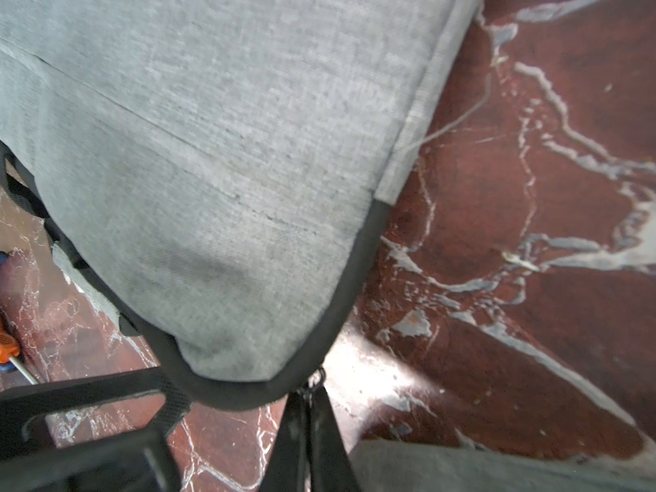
Point (561, 389) sits 3.8 inches from the camera.
The nearer to the camera, of point (464, 89) and point (263, 444), is point (464, 89).
The real-world distance between point (263, 444) and point (526, 137) is approximately 6.9 inches.
